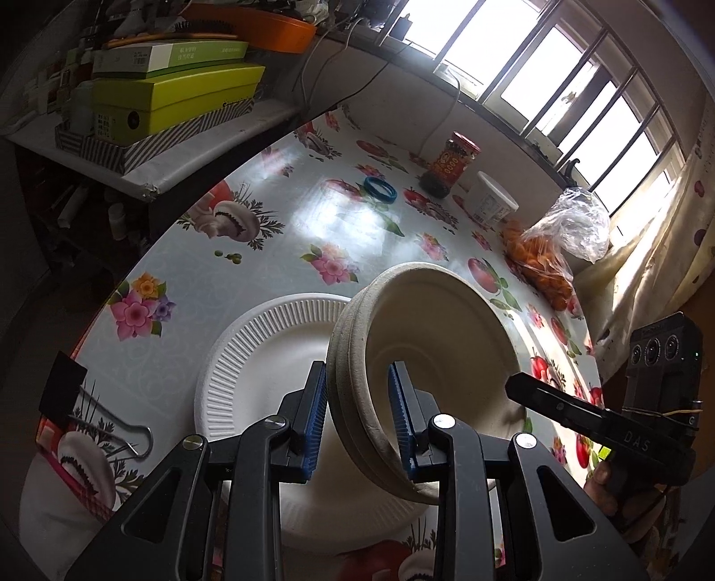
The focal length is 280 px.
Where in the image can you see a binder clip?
(112, 428)

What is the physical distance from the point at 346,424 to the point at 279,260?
0.593 ft

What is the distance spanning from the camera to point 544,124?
20.68 inches

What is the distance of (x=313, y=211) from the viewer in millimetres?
305

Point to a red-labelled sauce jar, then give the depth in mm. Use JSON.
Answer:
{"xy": [451, 165], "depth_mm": 454}

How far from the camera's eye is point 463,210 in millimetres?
547

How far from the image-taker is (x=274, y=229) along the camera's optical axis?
0.261 meters

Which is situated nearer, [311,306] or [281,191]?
[311,306]

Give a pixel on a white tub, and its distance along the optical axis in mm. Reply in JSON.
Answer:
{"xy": [491, 198], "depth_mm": 488}

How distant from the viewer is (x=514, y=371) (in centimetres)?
15.6

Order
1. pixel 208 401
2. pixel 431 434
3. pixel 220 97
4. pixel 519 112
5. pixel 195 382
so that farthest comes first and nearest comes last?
pixel 519 112 → pixel 220 97 → pixel 195 382 → pixel 208 401 → pixel 431 434

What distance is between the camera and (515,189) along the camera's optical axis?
0.608 metres

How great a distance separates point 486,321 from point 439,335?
0.035 m

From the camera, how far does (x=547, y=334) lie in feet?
1.352

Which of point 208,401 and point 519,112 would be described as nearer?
point 208,401

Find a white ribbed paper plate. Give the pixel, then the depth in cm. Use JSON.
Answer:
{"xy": [267, 358], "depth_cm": 17.1}

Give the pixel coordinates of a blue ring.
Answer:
(379,190)

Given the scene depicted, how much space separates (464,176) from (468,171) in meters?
0.020

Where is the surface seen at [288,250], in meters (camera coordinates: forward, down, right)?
(0.254, -0.047, -0.063)

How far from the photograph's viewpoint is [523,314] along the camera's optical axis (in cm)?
40.2

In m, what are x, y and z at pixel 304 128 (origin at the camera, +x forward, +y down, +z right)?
(0.390, -0.288, -0.086)
